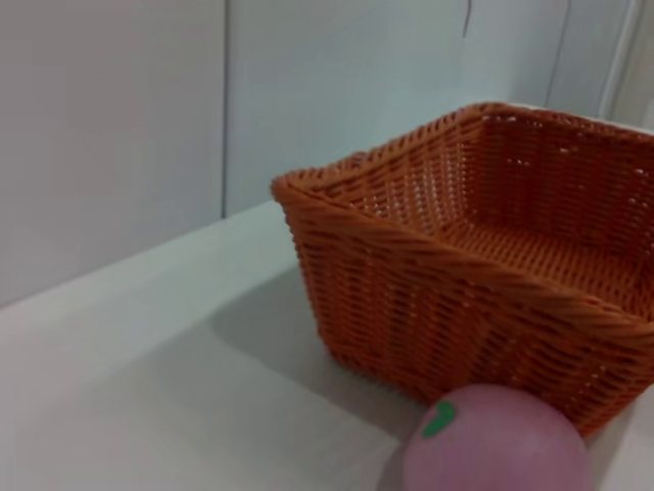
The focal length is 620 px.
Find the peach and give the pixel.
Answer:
(498, 441)

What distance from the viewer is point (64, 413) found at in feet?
1.186

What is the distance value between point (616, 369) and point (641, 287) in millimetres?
283

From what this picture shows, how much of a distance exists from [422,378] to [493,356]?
0.056m

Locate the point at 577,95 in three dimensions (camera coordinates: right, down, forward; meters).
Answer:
(0.501, -0.297, 1.223)

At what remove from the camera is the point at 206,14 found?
0.492m

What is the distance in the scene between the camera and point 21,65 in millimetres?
392

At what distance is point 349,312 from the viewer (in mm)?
370

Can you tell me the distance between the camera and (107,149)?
1.529 ft

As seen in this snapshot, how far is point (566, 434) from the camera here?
29.5 cm

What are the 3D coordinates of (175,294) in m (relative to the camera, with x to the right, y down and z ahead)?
(-0.112, 0.035, 0.482)

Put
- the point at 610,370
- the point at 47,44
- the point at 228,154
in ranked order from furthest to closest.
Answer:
the point at 228,154 → the point at 47,44 → the point at 610,370

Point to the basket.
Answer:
(480, 256)

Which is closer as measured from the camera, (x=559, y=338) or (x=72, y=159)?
(x=559, y=338)

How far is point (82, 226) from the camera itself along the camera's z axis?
18.64 inches

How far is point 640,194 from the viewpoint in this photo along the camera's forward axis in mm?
554

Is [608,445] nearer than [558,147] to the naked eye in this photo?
Yes

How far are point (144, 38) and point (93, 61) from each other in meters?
0.045

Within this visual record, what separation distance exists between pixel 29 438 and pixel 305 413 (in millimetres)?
153
